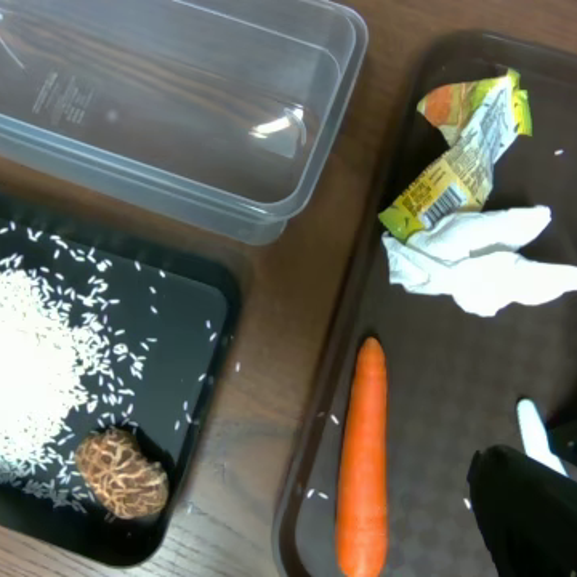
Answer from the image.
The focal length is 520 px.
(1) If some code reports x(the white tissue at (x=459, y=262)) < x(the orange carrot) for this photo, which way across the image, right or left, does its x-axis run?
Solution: left
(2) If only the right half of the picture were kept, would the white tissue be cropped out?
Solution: no
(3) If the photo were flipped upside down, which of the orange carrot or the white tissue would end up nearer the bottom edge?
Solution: the white tissue
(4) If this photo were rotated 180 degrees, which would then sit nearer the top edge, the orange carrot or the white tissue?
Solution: the orange carrot
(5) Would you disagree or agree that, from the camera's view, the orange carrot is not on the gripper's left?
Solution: agree
